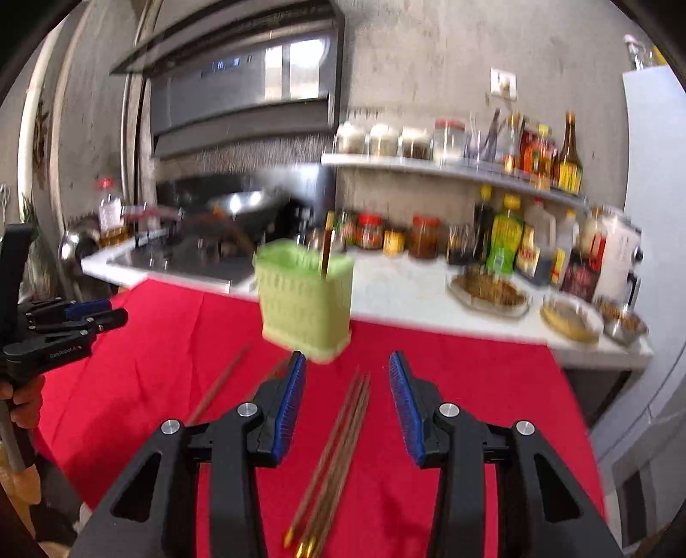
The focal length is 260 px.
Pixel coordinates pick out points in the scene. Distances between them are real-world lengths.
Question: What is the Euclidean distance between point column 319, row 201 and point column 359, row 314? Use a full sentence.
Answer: As the crow flies, point column 319, row 201 to point column 359, row 314 is 50.6cm.

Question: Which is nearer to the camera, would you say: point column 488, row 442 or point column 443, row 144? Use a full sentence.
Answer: In the depth comparison of point column 488, row 442 and point column 443, row 144, the closer one is point column 488, row 442.

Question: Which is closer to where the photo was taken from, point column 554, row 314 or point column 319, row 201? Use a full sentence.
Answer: Point column 554, row 314 and point column 319, row 201 differ in depth, and the closer of them is point column 554, row 314.

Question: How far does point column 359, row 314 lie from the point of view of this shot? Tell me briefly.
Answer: The depth of point column 359, row 314 is 50.6cm.

